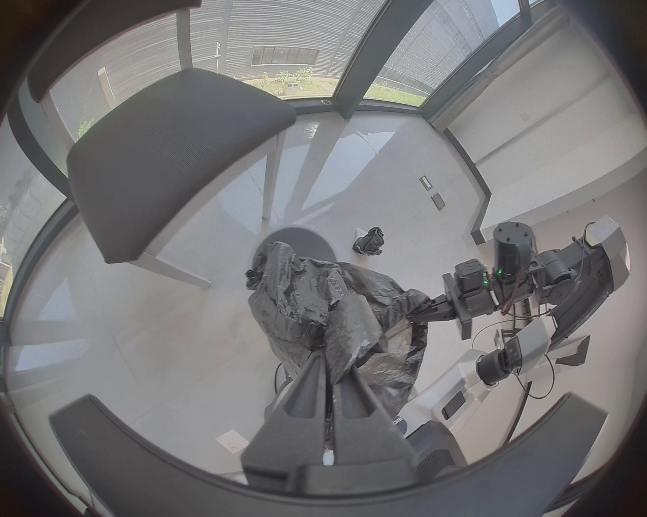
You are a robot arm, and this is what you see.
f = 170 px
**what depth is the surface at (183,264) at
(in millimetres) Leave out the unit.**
501

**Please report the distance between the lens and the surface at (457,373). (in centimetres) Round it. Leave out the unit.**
32

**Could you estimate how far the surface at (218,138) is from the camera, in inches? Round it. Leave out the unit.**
7

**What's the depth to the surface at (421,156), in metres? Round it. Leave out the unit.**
1.23

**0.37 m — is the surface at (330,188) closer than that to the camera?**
No

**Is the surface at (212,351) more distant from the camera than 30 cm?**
Yes

